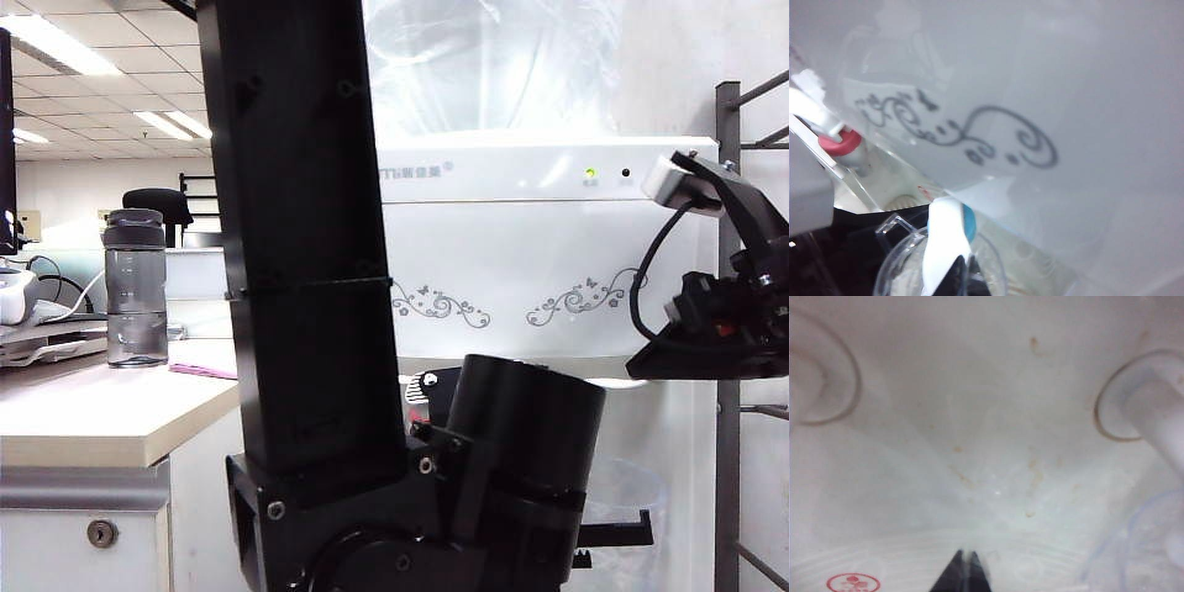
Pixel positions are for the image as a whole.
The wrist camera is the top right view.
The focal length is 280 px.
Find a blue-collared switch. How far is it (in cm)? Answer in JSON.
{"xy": [947, 237], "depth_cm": 11.6}
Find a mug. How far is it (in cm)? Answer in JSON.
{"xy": [907, 265], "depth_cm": 20.0}
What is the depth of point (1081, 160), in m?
0.054
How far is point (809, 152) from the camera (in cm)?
14.0
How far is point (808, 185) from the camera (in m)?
0.119
